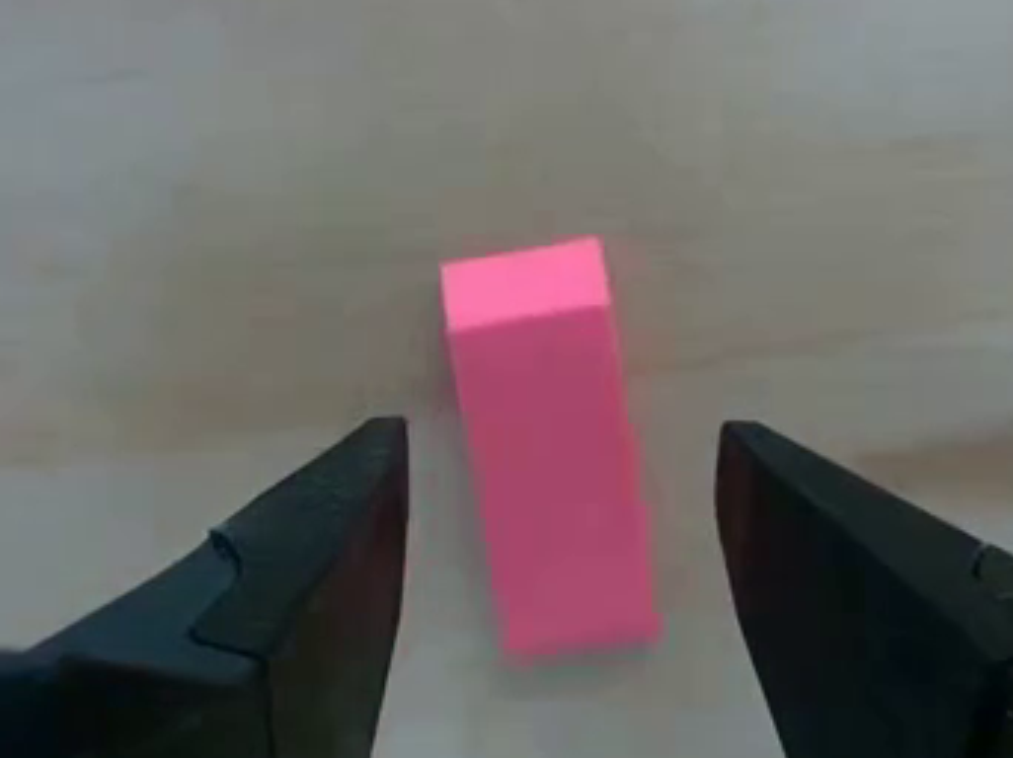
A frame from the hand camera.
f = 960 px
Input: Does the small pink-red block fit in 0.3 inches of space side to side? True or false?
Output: False
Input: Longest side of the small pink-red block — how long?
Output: 2.0 inches end to end.
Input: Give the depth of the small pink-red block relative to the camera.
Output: That's 4.4 inches.
